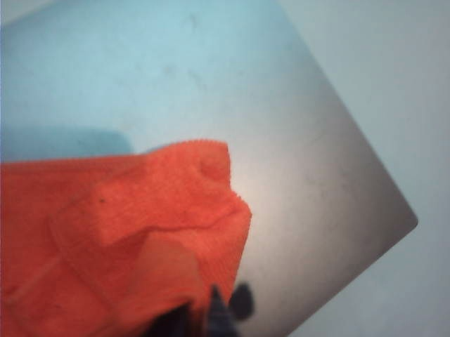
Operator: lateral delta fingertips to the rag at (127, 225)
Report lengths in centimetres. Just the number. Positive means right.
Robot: -3.8
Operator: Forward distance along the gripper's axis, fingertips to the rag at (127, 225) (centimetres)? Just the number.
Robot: 5.0
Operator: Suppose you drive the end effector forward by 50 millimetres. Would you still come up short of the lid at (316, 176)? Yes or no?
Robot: Yes
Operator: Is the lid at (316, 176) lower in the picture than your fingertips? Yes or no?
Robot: No
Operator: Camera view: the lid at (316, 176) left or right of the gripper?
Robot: right
